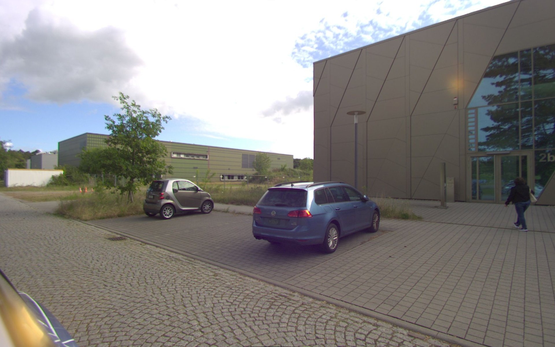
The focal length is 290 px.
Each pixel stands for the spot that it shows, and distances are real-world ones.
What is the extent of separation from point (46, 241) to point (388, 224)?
970 cm

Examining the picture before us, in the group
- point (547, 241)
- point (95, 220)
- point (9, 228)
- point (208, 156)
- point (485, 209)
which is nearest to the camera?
point (547, 241)

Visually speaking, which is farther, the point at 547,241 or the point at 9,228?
the point at 9,228

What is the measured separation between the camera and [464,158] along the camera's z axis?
1541 cm

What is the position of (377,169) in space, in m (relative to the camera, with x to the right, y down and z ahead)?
(6.73, -0.20, 18.53)

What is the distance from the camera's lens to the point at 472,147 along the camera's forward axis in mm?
15239

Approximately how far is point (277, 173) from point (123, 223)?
2557 inches

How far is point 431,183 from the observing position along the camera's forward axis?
54.0 feet

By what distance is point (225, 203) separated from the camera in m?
16.6

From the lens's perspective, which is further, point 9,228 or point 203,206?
point 203,206

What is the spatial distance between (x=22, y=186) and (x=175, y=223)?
138ft

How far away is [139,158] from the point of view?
47.4ft

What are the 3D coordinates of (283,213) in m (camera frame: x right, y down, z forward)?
(0.20, 0.81, 5.79)

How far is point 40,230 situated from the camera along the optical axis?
9011mm

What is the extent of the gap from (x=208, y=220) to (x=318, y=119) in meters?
13.3

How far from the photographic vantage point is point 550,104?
27.4 metres

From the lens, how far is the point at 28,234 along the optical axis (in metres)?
8.17

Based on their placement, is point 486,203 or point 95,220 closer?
point 95,220

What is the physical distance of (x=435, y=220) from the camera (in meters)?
9.87

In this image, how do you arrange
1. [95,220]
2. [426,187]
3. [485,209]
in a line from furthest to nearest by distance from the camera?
1. [426,187]
2. [485,209]
3. [95,220]

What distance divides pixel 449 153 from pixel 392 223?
9014mm

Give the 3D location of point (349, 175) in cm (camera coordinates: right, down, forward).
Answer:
(524, 18, 1977)

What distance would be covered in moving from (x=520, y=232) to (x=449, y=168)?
888 centimetres
